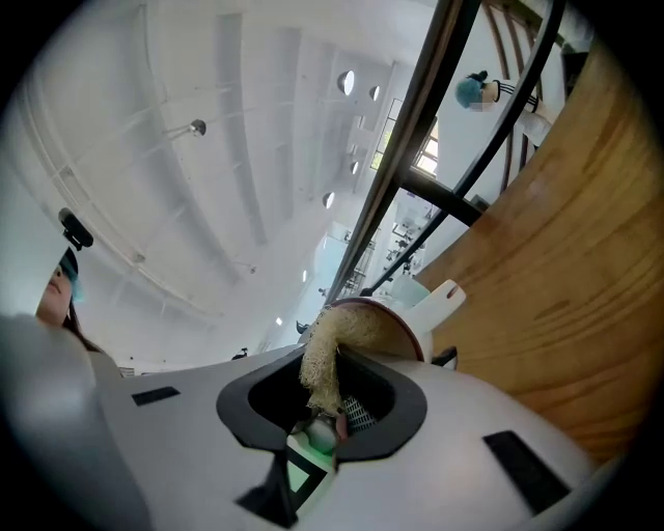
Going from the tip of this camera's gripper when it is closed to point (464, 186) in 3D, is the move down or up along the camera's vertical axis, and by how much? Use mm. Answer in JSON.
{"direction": "up", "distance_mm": 271}

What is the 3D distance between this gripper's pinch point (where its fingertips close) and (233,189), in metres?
3.693

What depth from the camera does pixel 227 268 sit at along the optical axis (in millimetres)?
3415

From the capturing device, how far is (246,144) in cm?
242.9

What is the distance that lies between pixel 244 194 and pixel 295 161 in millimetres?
1630

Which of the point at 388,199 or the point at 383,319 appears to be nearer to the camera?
the point at 383,319

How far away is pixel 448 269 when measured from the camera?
37.1cm

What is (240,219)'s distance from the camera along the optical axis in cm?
325.2

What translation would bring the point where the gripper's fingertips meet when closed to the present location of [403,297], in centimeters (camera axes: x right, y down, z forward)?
(23.1, 4.0, 33.3)

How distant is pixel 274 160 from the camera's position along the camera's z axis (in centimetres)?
315.5

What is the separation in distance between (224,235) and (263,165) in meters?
1.792

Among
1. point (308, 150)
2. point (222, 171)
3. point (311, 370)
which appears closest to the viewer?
point (311, 370)

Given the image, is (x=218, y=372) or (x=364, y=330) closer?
(x=218, y=372)

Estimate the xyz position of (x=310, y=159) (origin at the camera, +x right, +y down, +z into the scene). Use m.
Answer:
(-0.503, -3.066, 3.971)

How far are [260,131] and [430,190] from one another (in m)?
3.698

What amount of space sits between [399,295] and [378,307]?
0.394 m

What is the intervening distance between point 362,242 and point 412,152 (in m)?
0.381

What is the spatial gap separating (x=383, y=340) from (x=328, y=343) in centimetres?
3.8

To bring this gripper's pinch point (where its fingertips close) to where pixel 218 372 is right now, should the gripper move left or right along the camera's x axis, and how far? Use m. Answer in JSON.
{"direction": "left", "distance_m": 0.045}

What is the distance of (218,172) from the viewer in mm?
2320

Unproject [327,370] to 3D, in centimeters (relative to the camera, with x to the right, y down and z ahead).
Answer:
(-0.1, 6.2, 8.4)

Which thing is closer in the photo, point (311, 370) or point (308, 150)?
point (311, 370)

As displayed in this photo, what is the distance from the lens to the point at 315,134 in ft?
11.567

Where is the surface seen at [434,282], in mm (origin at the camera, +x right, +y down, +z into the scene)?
(320, 50, 421)

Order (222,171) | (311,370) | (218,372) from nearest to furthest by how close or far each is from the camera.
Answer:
(218,372)
(311,370)
(222,171)

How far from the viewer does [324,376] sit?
0.082 m

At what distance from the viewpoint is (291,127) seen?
114.43 inches
